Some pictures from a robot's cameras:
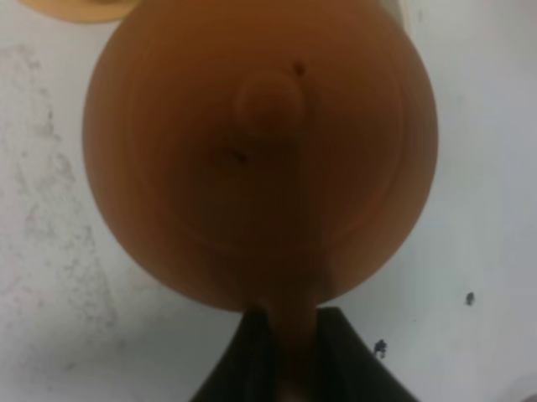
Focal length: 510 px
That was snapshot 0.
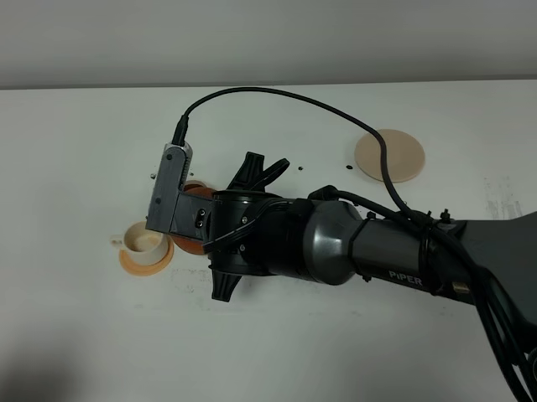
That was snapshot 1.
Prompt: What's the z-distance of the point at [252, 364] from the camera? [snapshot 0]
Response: approx. 91 mm

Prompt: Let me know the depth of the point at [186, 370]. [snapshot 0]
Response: approx. 203 mm

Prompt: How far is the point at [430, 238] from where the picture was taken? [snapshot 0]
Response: approx. 278 mm

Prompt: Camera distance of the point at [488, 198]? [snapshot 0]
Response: approx. 308 mm

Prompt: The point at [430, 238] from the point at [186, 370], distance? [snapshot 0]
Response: approx. 149 mm

